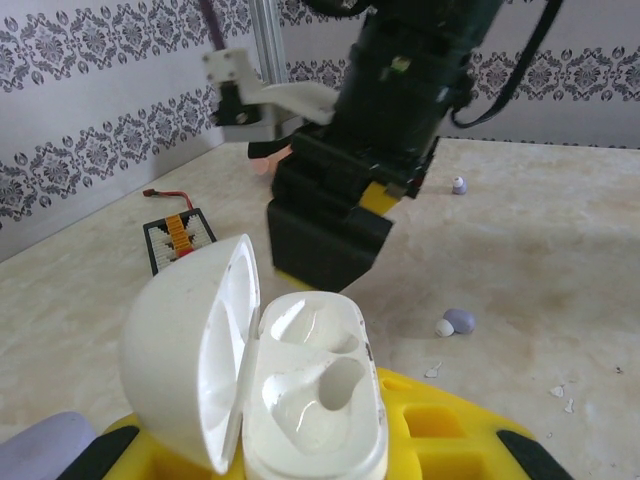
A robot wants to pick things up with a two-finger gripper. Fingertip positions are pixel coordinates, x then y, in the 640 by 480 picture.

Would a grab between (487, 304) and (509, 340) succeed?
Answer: No

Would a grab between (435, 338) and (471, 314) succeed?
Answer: No

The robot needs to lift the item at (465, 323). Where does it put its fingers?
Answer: [[446, 308], [462, 346]]

